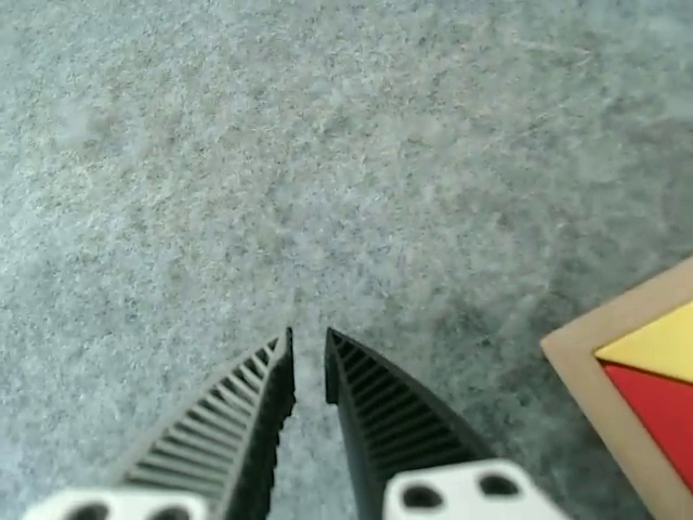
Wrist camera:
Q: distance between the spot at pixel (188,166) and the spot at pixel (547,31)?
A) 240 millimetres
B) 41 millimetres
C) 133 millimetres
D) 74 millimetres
C
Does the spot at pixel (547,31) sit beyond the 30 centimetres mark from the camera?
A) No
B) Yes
A
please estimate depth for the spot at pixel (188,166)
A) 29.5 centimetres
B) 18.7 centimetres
B
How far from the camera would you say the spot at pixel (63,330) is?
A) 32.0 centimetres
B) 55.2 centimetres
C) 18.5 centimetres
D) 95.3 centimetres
C
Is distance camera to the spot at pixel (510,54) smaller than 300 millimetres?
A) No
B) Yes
B
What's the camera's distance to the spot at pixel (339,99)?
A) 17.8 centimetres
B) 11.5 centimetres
A
